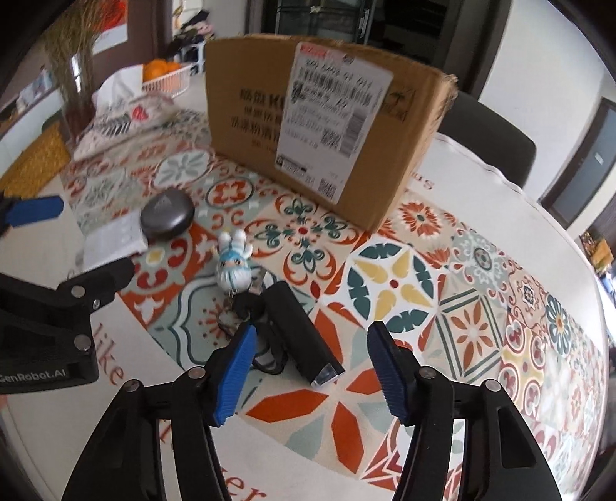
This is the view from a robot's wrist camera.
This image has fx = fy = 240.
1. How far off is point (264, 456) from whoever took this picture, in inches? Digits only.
4
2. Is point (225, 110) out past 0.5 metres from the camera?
no
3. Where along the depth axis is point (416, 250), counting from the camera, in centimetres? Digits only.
22
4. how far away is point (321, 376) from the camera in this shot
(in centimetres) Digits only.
12
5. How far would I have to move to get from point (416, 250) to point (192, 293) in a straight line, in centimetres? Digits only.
21
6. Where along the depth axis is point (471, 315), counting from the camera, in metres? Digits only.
0.18
